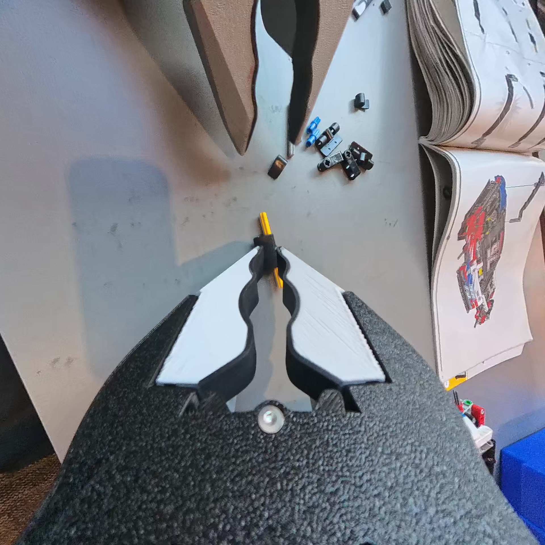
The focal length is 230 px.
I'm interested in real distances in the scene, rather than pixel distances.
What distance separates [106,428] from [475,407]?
324mm

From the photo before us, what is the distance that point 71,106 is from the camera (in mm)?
121

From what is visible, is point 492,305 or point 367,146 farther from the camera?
point 492,305

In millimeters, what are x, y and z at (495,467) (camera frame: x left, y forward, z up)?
(-288, 296, -252)

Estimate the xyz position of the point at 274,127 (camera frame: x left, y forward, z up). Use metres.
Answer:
(-0.001, 0.167, 0.106)

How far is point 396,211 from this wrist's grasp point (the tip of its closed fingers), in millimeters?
144

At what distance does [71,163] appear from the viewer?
121mm

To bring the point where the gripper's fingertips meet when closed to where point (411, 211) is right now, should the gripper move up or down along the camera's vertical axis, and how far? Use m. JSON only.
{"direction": "up", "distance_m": 0.047}

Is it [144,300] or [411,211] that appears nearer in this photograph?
[144,300]

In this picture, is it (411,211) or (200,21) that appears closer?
(200,21)

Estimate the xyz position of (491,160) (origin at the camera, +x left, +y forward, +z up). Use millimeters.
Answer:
(-220, 229, 112)

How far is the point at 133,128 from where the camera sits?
0.132 meters

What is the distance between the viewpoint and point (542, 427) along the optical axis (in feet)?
1.154

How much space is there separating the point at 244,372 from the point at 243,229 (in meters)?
0.108

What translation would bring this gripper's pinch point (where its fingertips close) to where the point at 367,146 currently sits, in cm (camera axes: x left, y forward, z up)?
(-8.5, 5.0, 9.8)

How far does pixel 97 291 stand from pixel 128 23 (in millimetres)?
153

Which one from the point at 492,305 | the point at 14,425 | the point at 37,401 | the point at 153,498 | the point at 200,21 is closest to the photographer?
the point at 153,498

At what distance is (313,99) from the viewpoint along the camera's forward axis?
127 millimetres

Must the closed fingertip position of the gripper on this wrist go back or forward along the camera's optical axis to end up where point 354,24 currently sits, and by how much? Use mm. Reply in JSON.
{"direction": "forward", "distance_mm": 42}

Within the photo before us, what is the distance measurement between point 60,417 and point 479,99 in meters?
0.359

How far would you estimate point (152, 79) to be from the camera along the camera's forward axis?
136mm

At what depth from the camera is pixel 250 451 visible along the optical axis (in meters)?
0.047

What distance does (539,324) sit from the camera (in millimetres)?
343

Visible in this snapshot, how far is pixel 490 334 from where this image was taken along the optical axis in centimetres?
28.4

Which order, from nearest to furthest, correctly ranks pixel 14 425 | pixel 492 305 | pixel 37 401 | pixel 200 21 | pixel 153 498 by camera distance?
pixel 153 498 < pixel 200 21 < pixel 37 401 < pixel 14 425 < pixel 492 305

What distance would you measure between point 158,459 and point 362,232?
0.201m

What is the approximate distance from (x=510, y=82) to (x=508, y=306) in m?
0.254
